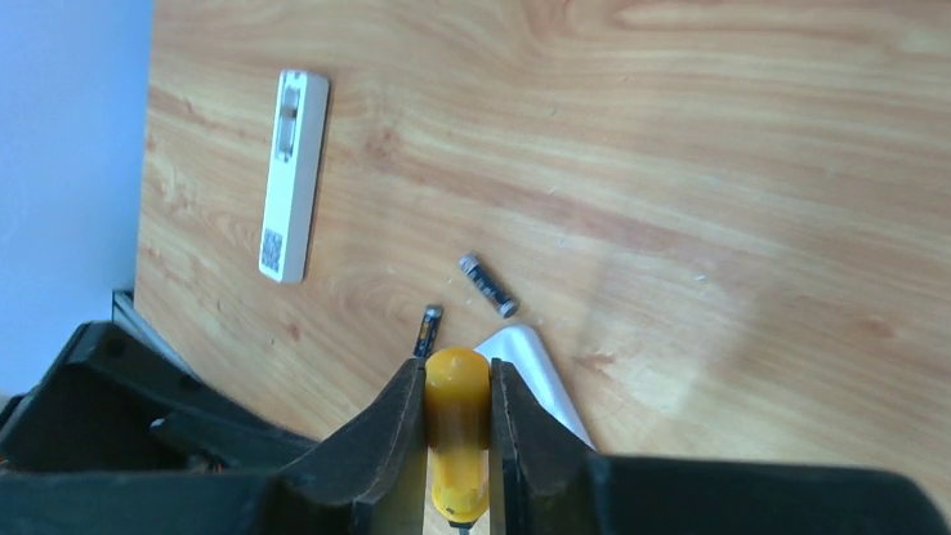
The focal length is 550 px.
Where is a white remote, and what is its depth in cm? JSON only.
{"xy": [303, 87], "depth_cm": 37.6}
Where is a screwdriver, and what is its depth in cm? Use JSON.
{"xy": [459, 373], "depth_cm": 12.7}
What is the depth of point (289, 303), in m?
0.442
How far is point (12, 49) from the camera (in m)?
0.551
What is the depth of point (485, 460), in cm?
13.6
